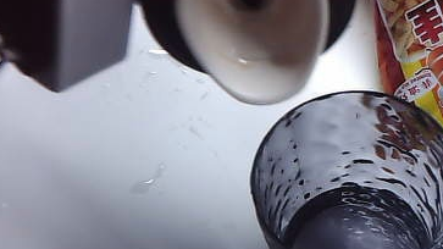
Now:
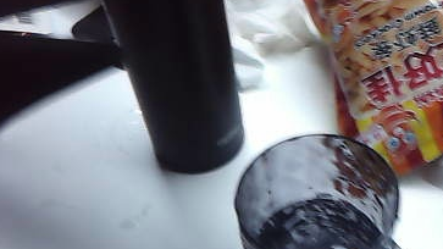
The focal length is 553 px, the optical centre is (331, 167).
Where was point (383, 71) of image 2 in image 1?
[435, 1]
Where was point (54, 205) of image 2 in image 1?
[55, 165]
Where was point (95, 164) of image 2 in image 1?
[100, 116]
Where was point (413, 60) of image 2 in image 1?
out of view
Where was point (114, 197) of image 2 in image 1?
[121, 155]
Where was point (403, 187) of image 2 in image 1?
out of view
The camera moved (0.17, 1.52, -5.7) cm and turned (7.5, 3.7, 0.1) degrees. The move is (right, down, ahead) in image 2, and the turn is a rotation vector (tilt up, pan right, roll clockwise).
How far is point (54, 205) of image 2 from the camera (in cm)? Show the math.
Same point in image 1: (55, 165)
Lens distortion: small
Without the rotation = (55, 165) rotated by (-7.5, -3.7, -0.1) degrees = (6, 240)
Disparity in x = 6 - 54 = -48 px
Pixels from centre = 6 - 331 = -325 px
Depth = (focal length × move right - pixels from centre × move ahead) / disparity = (553 × 0.17 - (-325) × (-5.7)) / (-48) = (94.01 - 1852.5) / (-48) = -1758.49 / (-48) = 36.6 cm
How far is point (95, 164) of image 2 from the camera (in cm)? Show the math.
Same point in image 1: (100, 116)
Lens distortion: small
Without the rotation = (100, 116) rotated by (-7.5, -3.7, -0.1) degrees = (58, 189)
Disparity in x = 58 - 95 = -37 px
Pixels from centre = 58 - 331 = -273 px
Depth = (focal length × move right - pixels from centre × move ahead) / disparity = (553 × 0.17 - (-273) × (-5.7)) / (-37) = (94.01 - 1556.1) / (-37) = -1462.09 / (-37) = 39.5 cm
